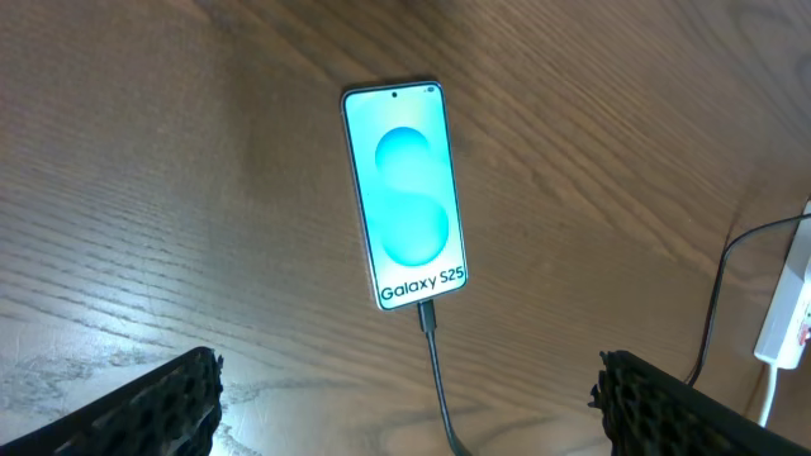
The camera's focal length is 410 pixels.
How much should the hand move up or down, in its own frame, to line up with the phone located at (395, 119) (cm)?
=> Up by 1.9 cm
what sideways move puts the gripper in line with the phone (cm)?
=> Left by 0.8 cm
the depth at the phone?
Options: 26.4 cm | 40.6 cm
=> 26.4 cm
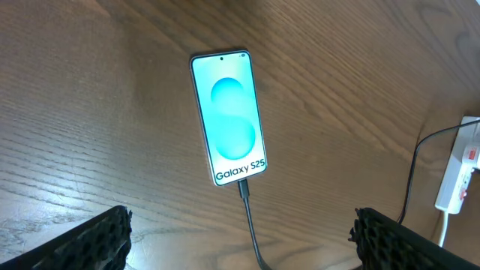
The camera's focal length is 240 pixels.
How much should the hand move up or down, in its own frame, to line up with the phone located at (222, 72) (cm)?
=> Up by 1.7 cm
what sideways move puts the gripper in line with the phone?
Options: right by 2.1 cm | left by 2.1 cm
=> left by 2.1 cm
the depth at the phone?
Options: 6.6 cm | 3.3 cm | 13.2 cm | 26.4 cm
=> 26.4 cm
